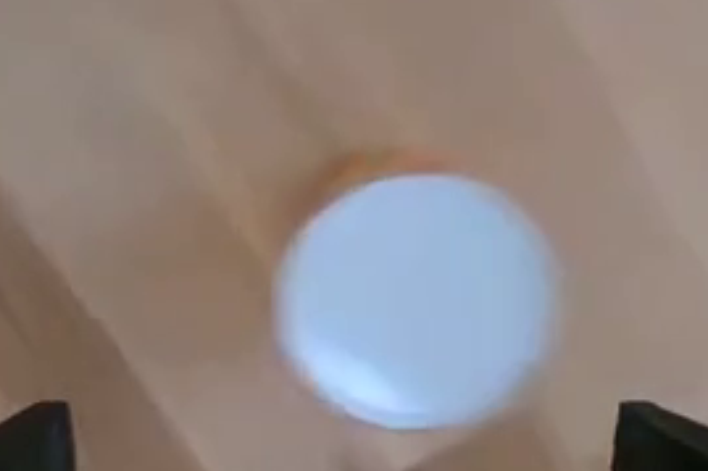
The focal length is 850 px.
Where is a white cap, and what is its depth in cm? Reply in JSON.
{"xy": [414, 274], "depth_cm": 14.6}
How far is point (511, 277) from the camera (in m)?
0.145
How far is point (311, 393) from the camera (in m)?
0.224
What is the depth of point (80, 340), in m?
0.224
